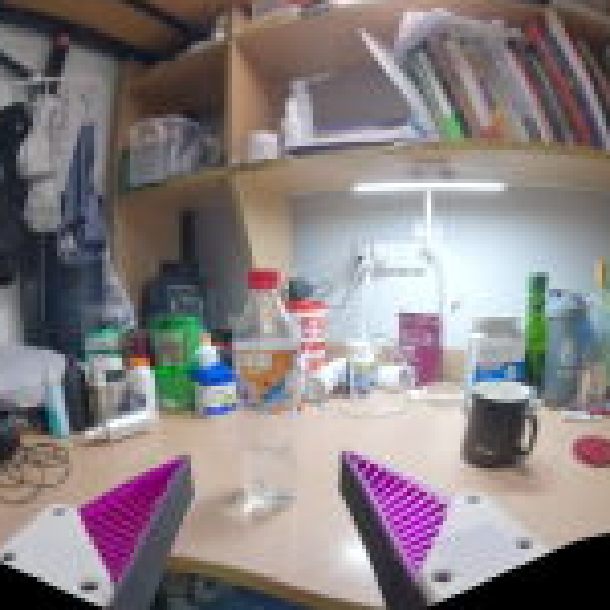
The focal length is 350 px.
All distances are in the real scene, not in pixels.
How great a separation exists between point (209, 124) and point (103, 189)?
1.385 feet

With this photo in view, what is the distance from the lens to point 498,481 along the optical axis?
1.165ft

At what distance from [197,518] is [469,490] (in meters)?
0.31

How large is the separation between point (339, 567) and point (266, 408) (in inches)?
6.42

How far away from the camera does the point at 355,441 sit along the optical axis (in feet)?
1.69

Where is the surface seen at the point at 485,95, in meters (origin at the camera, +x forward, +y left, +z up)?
(0.502, -0.346, 0.386)

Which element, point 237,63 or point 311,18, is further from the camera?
point 237,63

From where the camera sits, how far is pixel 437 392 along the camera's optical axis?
0.70 metres

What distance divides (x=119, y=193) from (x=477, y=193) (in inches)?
37.53

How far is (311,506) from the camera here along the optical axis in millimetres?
341

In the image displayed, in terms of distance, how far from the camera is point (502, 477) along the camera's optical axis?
362 mm

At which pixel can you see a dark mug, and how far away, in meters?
(502, 424), 0.391 meters

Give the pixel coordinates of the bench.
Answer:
(502, 510)

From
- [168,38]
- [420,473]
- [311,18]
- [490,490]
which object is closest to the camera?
[490,490]

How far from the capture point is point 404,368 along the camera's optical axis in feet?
2.49

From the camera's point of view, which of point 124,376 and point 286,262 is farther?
point 286,262

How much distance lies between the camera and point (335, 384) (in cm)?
72.5

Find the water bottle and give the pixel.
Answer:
(266,388)

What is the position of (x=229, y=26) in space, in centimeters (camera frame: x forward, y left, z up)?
(63.4, 15.5, 67.0)

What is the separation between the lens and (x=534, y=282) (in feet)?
2.10
